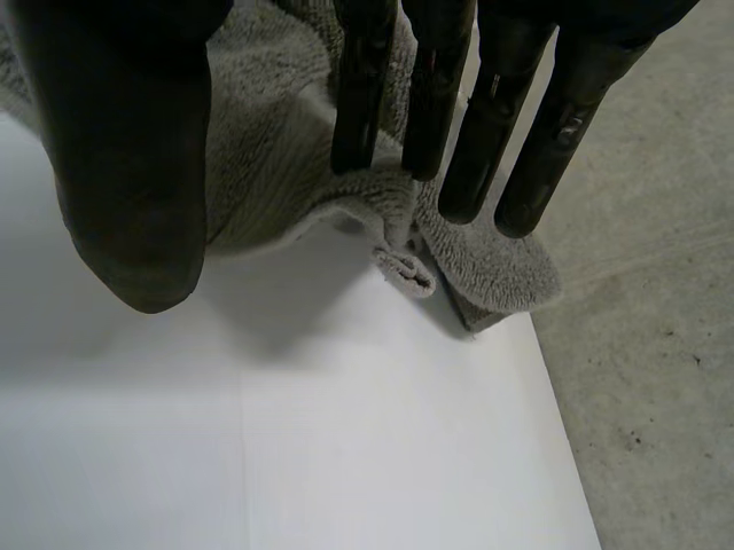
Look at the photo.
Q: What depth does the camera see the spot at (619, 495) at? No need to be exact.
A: 531 mm.
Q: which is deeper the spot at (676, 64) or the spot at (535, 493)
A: The spot at (676, 64).
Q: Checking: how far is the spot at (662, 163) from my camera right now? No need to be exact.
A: 589 mm.
